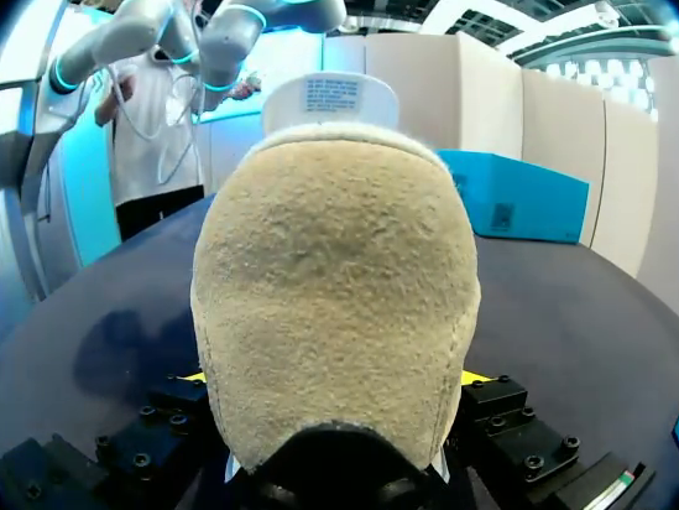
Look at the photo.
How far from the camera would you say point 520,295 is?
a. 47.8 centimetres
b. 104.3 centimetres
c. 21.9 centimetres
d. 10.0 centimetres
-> c.
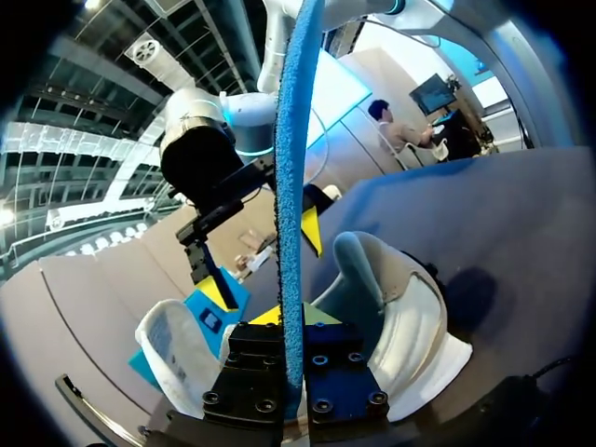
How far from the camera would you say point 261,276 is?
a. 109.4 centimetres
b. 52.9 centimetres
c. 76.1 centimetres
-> c.
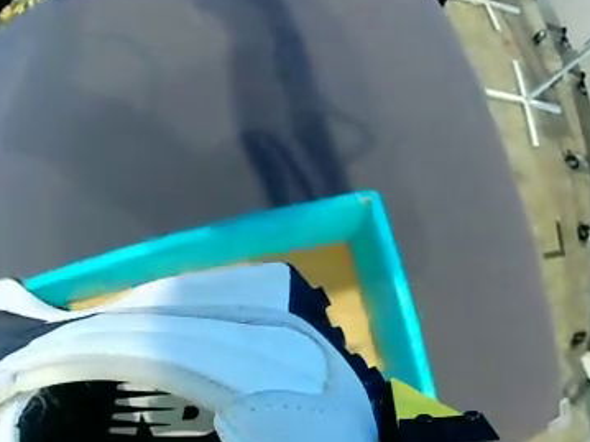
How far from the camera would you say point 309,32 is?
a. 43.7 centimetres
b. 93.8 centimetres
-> a.
